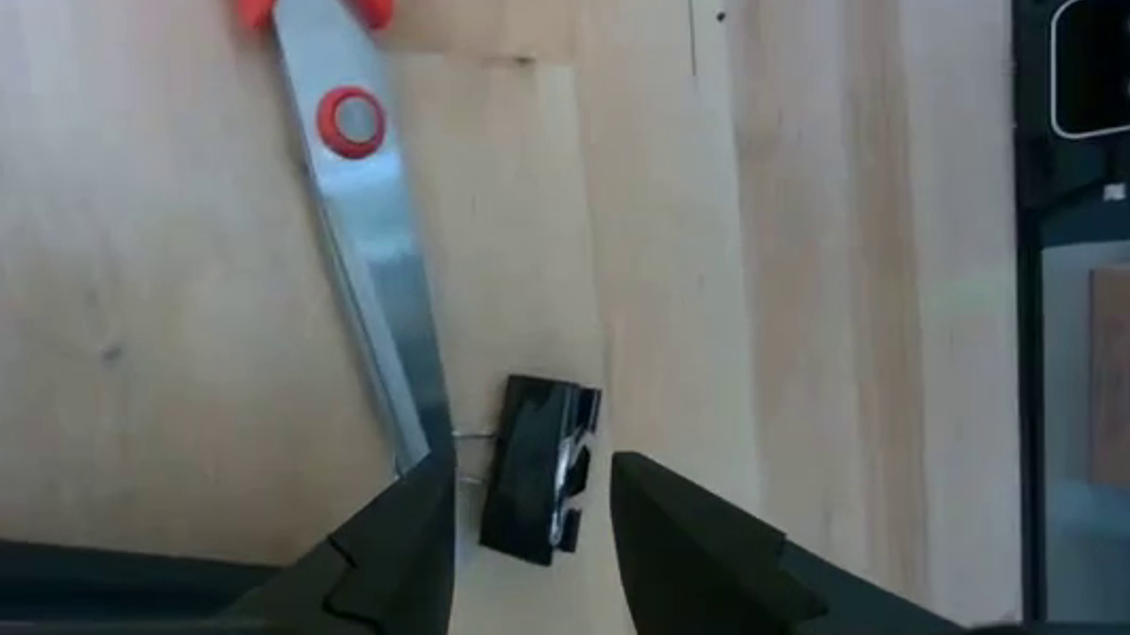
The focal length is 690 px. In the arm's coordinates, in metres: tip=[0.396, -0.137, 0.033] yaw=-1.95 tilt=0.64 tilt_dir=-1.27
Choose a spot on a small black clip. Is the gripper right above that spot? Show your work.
Small black clip: at (542, 468)
Spot straight below the gripper: (473, 471)
Error right in the image ≈ 0.009 m
Error up in the image ≈ 0.001 m
Image right, in the arm's axes = (cos(yaw), sin(yaw)) = (cos(-1.95), sin(-1.95)) = (-0.370, -0.929)
Image up, in the arm's axes = (-sin(yaw), cos(yaw)) = (0.929, -0.370)
Move = error right × image right + error up × image up = 0.009 × (-0.370, -0.929) + 0.001 × (0.929, -0.370) = (-0.002, -0.009) m
New position = tip + move = (0.396, -0.137) + (-0.002, -0.009) = (0.394, -0.146) m
Distance to move = √((-0.002)² + (-0.009)²) = 0.009 m
Lined up (within 0.02 m)? 0.009 < 0.02, so yes
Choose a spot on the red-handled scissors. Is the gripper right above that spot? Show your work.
Red-handled scissors: at (364, 230)
Spot straight below the gripper: (473, 471)
Error right in the image ≈ -0.023 m
Error up in the image ≈ 0.041 m
Image right, in the arm's axes = (cos(yaw), sin(yaw)) = (cos(-1.95), sin(-1.95)) = (-0.370, -0.929)
Image up, in the arm's axes = (-sin(yaw), cos(yaw)) = (0.929, -0.370)
Move = error right × image right + error up × image up = -0.023 × (-0.370, -0.929) + 0.041 × (0.929, -0.370) = (0.047, 0.006) m
New position = tip + move = (0.396, -0.137) + (0.047, 0.006) = (0.443, -0.131) m
Distance to move = √(0.047² + 0.006²) = 0.047 m
Lined up (within 0.02 m)? 0.047 ≥ 0.02, so no
